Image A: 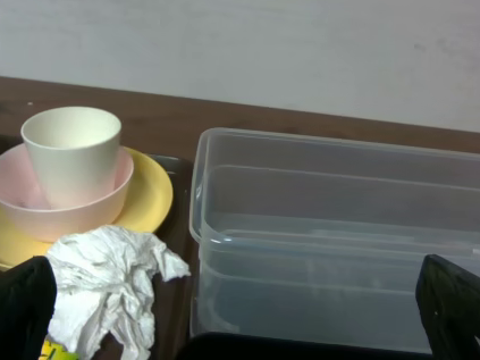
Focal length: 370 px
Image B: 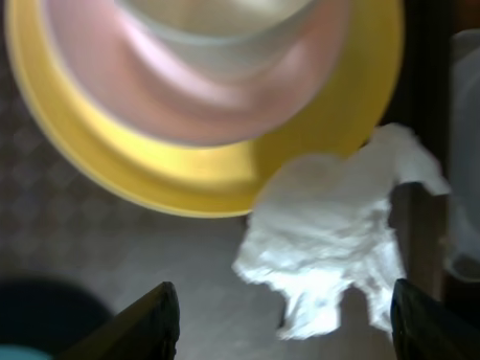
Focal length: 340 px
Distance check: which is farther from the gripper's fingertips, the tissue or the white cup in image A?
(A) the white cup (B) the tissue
(A) the white cup
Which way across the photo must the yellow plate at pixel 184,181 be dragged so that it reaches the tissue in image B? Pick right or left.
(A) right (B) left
(A) right
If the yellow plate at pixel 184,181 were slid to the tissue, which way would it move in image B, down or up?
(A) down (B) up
(A) down
